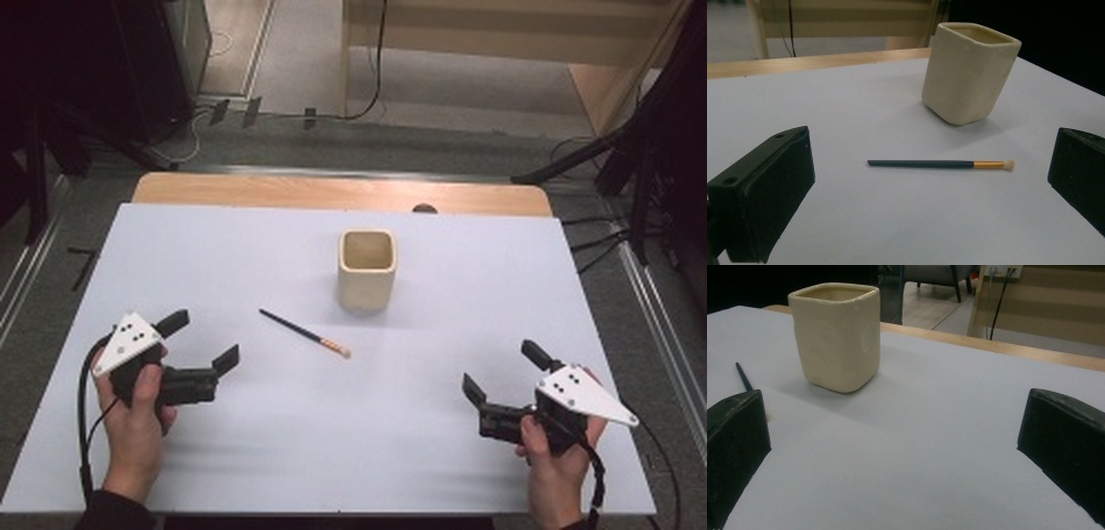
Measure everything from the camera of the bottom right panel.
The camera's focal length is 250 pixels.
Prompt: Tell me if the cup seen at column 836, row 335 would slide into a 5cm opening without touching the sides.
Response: no

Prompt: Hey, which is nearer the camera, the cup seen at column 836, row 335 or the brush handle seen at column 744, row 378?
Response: cup

